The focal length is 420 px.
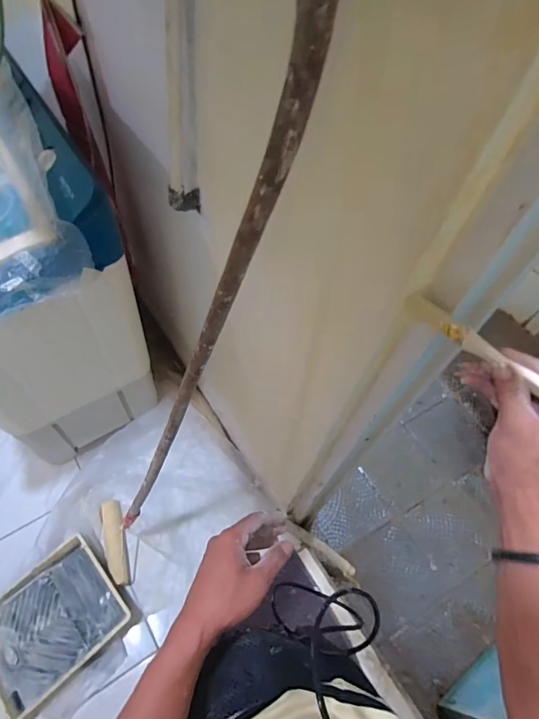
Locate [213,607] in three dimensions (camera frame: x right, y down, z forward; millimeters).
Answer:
(-55, 228, 384)

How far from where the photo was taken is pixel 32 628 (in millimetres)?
1063

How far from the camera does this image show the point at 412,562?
1.423 m

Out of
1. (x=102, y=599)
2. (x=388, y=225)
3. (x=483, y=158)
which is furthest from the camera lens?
(x=102, y=599)

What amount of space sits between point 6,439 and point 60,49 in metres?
1.155

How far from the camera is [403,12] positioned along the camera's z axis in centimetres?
32.4

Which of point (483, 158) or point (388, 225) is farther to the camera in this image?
point (388, 225)

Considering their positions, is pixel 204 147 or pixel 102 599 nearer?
pixel 204 147

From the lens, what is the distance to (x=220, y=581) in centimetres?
39.6

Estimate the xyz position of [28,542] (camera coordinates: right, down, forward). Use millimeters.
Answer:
(-739, 554, 1189)

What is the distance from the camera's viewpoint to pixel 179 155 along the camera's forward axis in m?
0.699

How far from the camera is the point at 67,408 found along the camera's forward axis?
3.618 feet

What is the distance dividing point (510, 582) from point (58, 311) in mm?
803

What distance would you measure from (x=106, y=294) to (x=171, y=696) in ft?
2.381

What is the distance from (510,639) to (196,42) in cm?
74.6

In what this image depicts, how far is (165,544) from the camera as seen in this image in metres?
1.273

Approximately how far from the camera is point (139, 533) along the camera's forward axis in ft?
4.088

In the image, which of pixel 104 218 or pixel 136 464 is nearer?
pixel 104 218

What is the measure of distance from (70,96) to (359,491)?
1.453 meters

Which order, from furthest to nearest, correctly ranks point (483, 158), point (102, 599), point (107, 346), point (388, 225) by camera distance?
point (102, 599)
point (107, 346)
point (388, 225)
point (483, 158)

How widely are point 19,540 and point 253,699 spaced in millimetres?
1125

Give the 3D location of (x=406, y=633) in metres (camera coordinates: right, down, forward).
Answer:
(0.390, 0.817, 1.320)

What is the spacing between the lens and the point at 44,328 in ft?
2.677
